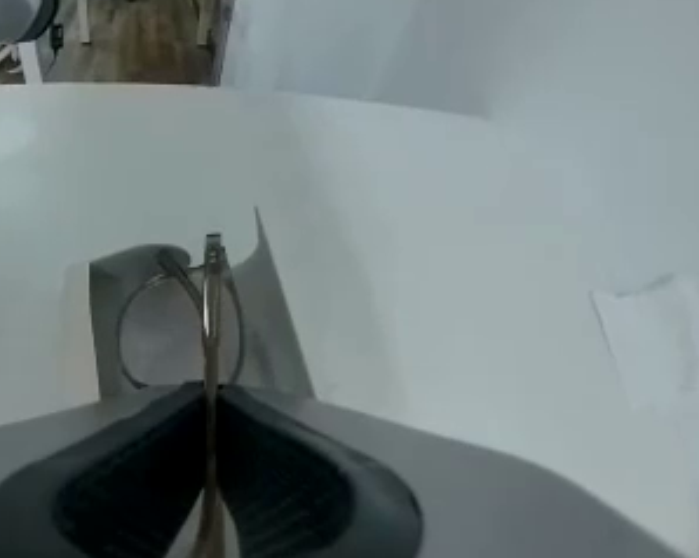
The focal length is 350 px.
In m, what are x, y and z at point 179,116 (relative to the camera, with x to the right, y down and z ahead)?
(-0.124, -0.124, 0.227)

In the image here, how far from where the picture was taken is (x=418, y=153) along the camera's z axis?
1.089 ft

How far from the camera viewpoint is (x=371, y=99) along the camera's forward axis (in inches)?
24.61

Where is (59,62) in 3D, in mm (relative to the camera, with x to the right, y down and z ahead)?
(-1421, -1105, 1170)

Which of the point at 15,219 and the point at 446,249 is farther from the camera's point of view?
the point at 446,249

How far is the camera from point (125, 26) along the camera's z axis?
4.951 ft

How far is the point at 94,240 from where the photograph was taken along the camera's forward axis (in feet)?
0.514

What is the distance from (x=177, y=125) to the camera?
0.730 ft

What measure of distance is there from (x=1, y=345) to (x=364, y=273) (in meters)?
0.207

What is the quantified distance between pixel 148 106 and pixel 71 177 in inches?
3.65

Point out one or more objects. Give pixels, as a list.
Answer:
- glasses (212, 289)

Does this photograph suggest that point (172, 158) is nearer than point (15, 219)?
No

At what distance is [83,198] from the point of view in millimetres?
163

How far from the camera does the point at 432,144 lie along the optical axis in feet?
1.161

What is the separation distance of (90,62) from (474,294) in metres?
2.034

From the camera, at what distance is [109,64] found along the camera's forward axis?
51.31 inches

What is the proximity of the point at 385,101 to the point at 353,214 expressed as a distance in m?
0.440

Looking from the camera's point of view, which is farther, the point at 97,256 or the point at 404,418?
the point at 404,418
